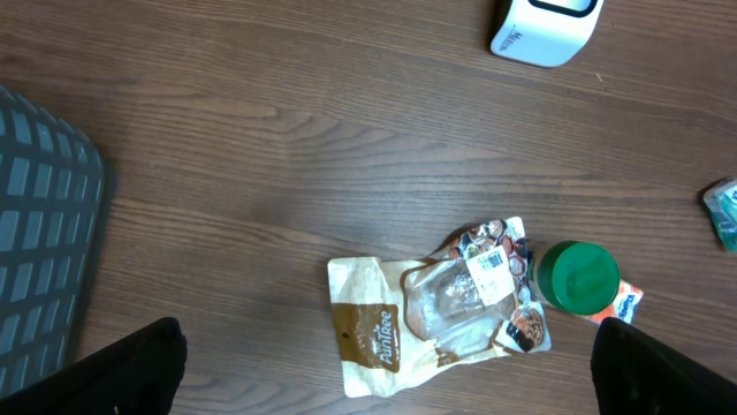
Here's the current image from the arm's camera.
What's the 3D distance the spot at (408, 170) to the spot at (589, 200)?
a) 13.2 centimeters b) 21.3 centimeters
b)
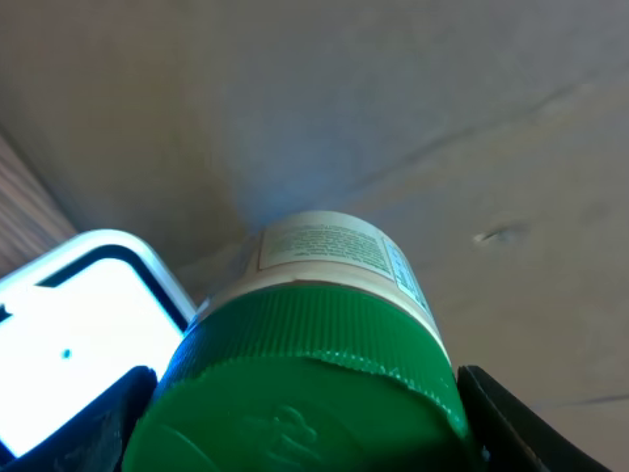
What's the 3D distance the spot at (239, 451) to the spot at (342, 310)?
a) 1.6 centimeters b) 2.9 centimeters
b)
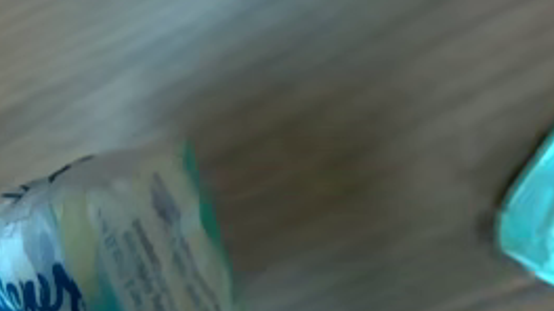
What's the 3D distance the spot at (429, 242) to the spot at (418, 179)?
2.1 centimeters
